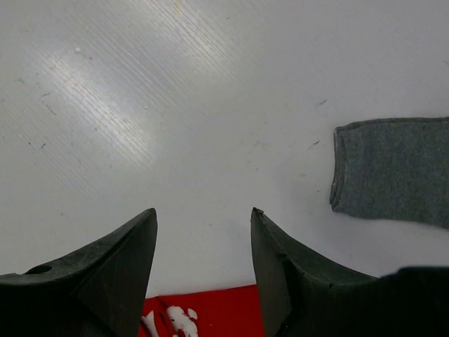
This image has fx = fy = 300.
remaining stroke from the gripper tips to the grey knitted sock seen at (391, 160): 9.3 cm.
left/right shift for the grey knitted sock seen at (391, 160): 15.6 cm to the right.
